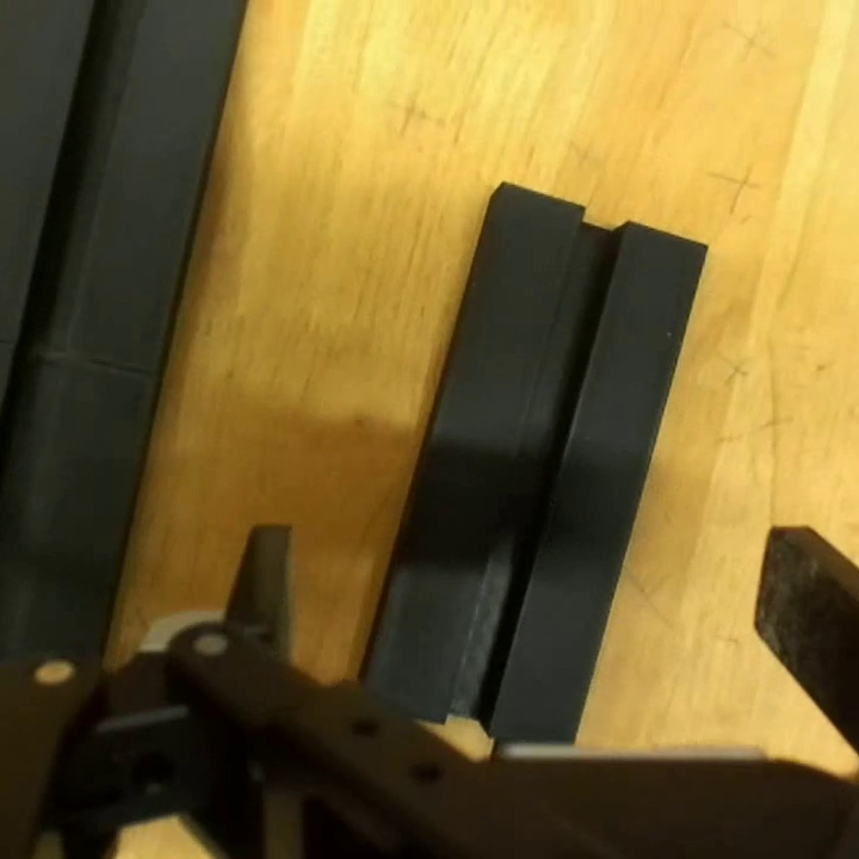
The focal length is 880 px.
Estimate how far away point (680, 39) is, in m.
0.267
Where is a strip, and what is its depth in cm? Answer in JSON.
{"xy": [555, 630], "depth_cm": 25.0}
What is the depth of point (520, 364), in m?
0.250
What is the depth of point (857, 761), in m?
0.277
